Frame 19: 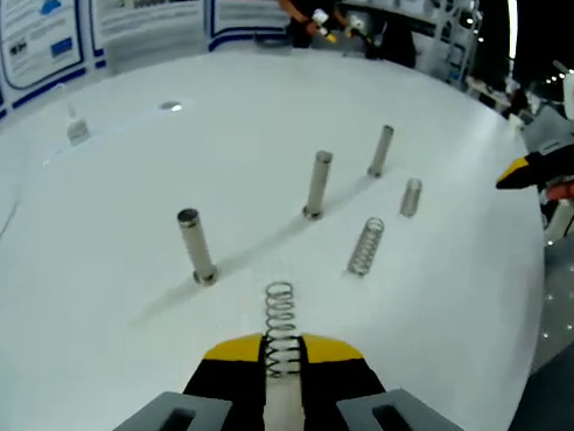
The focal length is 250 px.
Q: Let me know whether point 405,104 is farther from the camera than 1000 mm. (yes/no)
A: No.
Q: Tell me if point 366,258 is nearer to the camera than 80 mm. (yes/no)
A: No.
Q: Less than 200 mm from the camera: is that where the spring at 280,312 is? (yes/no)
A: Yes.
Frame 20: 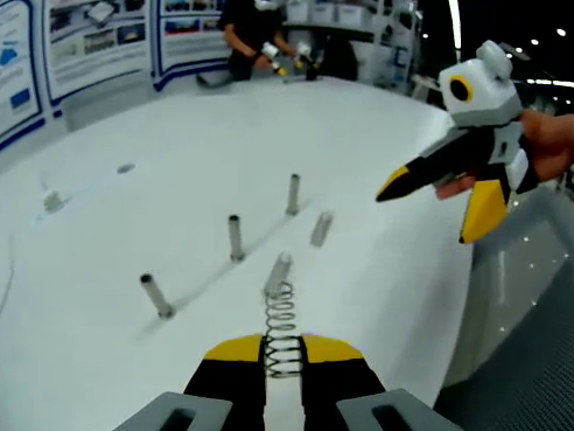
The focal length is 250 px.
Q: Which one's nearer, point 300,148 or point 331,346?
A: Point 331,346.
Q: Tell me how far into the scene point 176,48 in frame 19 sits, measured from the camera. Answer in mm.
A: 755 mm.
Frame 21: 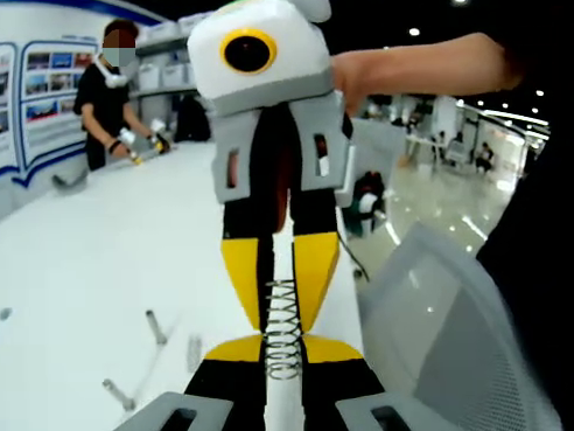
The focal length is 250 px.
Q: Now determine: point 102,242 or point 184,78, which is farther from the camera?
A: Point 184,78.
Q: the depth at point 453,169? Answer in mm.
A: 4666 mm.
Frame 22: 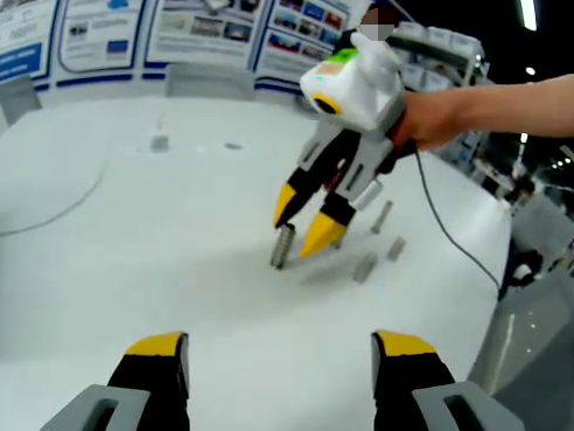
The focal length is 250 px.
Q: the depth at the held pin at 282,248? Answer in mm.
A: 255 mm.
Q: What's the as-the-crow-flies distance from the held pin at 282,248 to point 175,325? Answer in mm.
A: 131 mm.
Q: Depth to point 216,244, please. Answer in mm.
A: 277 mm.
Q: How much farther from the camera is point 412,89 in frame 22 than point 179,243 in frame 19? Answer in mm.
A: 1896 mm.
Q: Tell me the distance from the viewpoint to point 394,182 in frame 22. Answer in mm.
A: 662 mm.
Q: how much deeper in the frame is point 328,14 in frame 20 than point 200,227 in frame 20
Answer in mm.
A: 1592 mm.
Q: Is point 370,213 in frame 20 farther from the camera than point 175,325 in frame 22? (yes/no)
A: Yes.
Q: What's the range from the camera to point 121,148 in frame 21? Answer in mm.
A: 980 mm.
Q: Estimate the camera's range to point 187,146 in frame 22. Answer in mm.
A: 479 mm.
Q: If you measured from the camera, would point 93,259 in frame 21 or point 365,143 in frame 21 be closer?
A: Point 93,259 in frame 21.
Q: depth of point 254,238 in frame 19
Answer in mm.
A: 185 mm.
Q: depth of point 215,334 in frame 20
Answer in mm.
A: 200 mm.
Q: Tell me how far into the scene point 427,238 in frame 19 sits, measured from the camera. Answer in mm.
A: 202 mm.
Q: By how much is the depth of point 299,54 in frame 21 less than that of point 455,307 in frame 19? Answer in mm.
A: 49 mm.
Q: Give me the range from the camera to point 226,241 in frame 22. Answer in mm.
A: 287 mm.
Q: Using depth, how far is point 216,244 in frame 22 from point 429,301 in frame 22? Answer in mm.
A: 294 mm.
